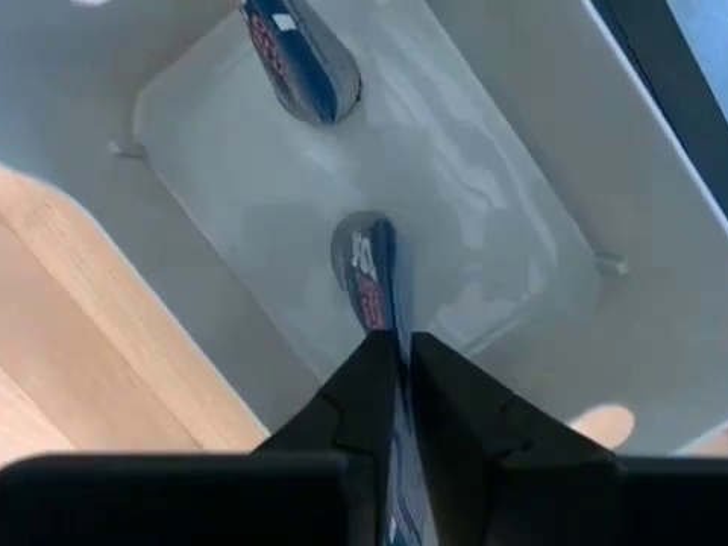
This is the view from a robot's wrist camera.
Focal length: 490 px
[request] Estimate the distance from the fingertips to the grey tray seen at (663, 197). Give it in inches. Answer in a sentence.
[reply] The straight-line distance between the gripper tips and the grey tray seen at (663, 197) is 3.2 in.
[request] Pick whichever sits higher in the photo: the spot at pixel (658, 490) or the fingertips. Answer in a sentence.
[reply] In the photo, the fingertips appear higher than the spot at pixel (658, 490).
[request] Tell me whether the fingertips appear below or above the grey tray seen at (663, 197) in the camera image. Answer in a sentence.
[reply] In the camera image, the fingertips are below the grey tray seen at (663, 197).
